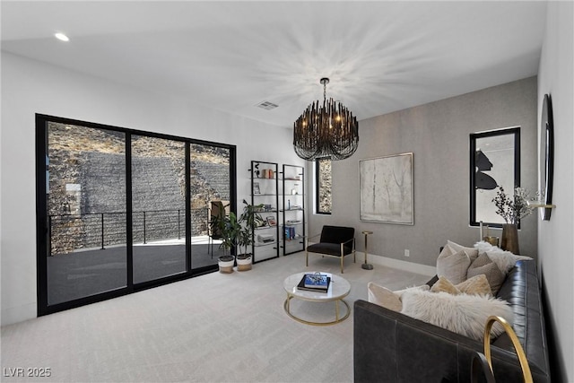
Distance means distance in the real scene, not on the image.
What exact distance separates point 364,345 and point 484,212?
3.38 meters

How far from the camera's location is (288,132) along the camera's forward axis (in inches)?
230

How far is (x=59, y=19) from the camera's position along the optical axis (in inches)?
85.6

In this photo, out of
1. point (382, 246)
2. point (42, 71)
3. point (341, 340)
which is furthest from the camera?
point (382, 246)

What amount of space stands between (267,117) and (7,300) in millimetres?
4390

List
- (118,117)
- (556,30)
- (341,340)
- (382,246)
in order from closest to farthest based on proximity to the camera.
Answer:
(556,30)
(341,340)
(118,117)
(382,246)

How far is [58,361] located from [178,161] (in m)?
2.81

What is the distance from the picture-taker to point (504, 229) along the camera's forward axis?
120 inches

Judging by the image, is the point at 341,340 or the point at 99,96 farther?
the point at 99,96

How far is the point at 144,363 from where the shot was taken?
2.09 metres

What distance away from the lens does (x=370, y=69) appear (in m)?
3.01

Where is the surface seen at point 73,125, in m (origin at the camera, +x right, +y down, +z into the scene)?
(-2.72, -0.84, 3.18)

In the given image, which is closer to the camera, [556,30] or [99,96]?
[556,30]

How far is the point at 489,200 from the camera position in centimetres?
370

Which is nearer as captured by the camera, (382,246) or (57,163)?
(57,163)

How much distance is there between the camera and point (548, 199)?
1.69 m

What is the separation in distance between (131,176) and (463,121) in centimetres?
502

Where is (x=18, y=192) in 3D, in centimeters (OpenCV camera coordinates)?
(-295, 1, 275)

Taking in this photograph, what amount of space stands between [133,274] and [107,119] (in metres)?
2.18

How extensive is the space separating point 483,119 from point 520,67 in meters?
0.77

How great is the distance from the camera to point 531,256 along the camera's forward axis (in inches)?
131

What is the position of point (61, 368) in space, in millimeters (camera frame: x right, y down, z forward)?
(-1835, 1437, 2035)

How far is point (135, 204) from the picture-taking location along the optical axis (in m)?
3.75
